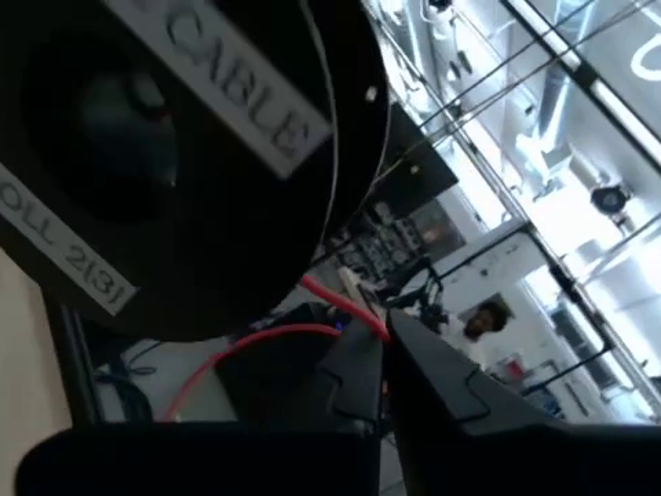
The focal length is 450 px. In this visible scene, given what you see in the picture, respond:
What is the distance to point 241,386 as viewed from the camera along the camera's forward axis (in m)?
2.115

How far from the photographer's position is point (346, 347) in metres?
0.079

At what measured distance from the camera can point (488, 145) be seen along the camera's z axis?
4440 millimetres

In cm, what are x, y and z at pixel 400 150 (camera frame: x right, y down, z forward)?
(39.6, -55.0, 253.1)

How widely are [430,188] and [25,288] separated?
225.2cm

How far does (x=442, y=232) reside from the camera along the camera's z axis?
405.6 centimetres

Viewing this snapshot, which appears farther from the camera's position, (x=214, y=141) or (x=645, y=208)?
(x=645, y=208)

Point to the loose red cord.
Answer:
(349, 302)

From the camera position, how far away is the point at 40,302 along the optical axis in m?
0.459

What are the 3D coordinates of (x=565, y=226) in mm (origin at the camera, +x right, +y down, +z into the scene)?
(2201, -199, 4124)

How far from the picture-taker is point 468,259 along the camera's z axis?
3.795m

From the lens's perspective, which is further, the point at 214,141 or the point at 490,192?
the point at 490,192

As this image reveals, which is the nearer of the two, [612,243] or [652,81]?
[652,81]

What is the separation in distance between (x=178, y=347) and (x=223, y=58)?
2.103 m

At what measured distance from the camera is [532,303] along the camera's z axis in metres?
3.641

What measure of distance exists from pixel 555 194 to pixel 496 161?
641 millimetres

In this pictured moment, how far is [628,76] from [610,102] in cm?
87.4

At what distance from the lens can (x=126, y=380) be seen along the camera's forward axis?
160.1 centimetres
